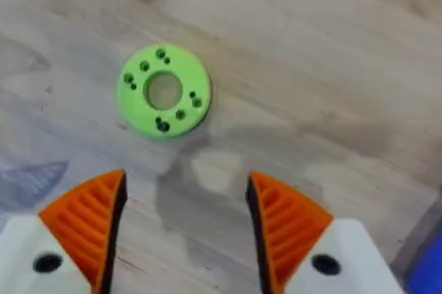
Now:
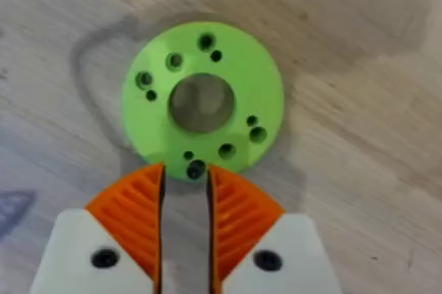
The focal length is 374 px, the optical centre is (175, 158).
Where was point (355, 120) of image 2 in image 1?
[259, 94]
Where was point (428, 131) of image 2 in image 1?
[306, 95]
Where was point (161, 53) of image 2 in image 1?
[136, 62]
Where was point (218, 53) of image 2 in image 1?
[168, 59]
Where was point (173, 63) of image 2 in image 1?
[144, 67]
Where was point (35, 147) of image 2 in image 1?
[67, 131]
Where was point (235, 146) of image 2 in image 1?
[185, 111]
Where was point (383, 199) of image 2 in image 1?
[289, 143]
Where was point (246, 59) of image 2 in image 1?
[184, 60]
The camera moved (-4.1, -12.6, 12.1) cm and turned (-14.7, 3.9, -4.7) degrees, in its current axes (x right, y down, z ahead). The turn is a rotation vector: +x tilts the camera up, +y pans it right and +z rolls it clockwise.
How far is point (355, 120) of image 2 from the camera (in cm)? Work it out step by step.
In image 1: (259, 94)
Lens distortion: small
With the camera's turn undone = (259, 94) rotated by (14.7, -3.9, 4.7) degrees = (247, -3)
Parallax in y = -3 − 120 = -123 px
Pixels from centre = -3 − 158 = -161 px
Depth = (focal length × move down − pixels from centre × move ahead) ÷ parallax = (374 × (-12.6) − (-161) × 12.1) ÷ (-123) = (-4712.4 − (-1948.1)) ÷ (-123) = -2764.3 ÷ (-123) = 22.5 cm
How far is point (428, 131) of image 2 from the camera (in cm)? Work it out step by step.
In image 1: (306, 95)
Lens distortion: small
With the camera's turn undone = (306, 95) rotated by (14.7, -3.9, 4.7) degrees = (296, 3)
Parallax in x = 296 − 428 = -132 px
Pixels from centre = 296 − 175 = 121 px
Depth = (focal length × move right − pixels from centre × move ahead) ÷ parallax = (374 × (-4.1) − 121 × 12.1) ÷ (-132) = (-1533.4 − 1464.1) ÷ (-132) = -2997.5 ÷ (-132) = 22.7 cm
